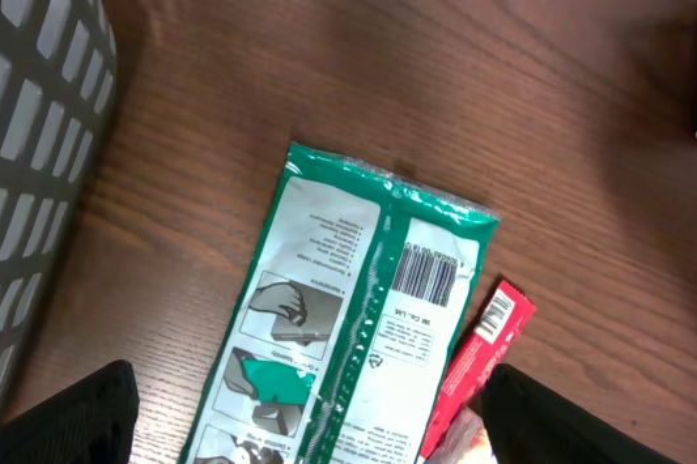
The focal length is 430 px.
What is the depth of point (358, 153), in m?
0.276
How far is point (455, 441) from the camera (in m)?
0.252
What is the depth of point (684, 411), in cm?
30.2
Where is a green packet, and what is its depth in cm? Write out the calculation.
Location: (321, 391)
Edges: (238, 303), (442, 375)
Span in the image = √((442 − 238)² + (375 − 303)²) = 216 px
Real span ≈ 13.1 cm
Depth = focal length × real span ÷ span in the image = 430 × 13.1 ÷ 216 = 26.1 cm
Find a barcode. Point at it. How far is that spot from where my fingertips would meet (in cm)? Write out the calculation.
Where the fingertips would meet: at (303, 386), depth ≈ 9.5 cm
Barcode: at (425, 276), depth ≈ 25.9 cm
Forward = object depth − fingertip depth = 25.9 − 9.5 = 16.4 cm
Right of the fingertips ≈ 7.3 cm
Down from the fingertips ≈ -0.9 cm
Total distance = √(forward² + right² + down²) = √(16.4² + 7.3² + (-0.9)²) = 18.0 cm
